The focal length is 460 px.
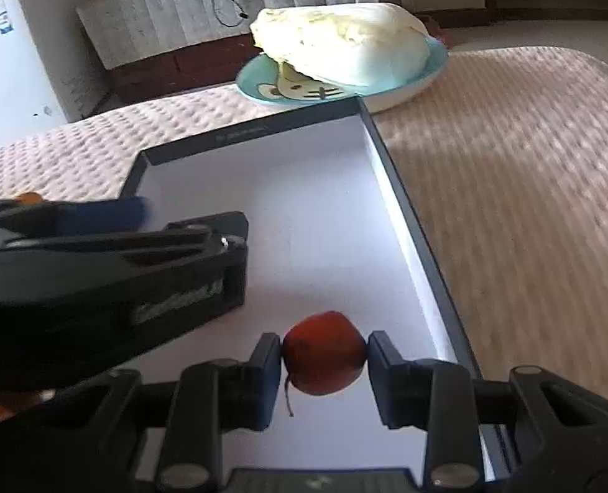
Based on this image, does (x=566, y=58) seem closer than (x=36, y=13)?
Yes

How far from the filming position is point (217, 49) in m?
1.673

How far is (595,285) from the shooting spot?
207 mm

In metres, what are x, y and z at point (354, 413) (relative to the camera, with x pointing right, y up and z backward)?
(0.021, -0.073, -0.190)

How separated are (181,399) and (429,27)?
6.476 ft

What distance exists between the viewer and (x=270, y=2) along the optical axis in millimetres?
1535

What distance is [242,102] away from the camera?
0.458 meters

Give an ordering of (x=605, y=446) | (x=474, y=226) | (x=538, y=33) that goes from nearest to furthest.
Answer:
(x=605, y=446), (x=474, y=226), (x=538, y=33)

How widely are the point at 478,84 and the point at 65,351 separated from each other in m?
0.412

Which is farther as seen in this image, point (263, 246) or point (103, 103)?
point (103, 103)

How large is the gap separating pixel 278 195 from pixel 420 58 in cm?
18.4

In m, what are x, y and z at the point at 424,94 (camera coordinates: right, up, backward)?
(0.109, 0.138, -0.393)

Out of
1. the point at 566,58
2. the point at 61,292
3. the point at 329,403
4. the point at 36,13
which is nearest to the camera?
the point at 61,292

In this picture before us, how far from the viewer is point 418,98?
1.274 ft

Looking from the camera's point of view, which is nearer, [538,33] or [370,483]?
[370,483]

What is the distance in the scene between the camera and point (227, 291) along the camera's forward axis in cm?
12.9

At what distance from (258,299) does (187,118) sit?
28.0cm

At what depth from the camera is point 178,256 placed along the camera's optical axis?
12.0cm

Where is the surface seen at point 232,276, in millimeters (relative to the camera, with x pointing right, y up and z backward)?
(-20, -9, -130)

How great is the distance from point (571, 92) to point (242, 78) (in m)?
0.317

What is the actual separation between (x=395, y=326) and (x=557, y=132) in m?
0.221

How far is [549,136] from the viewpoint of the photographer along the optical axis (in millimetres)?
312

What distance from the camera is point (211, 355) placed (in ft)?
0.749
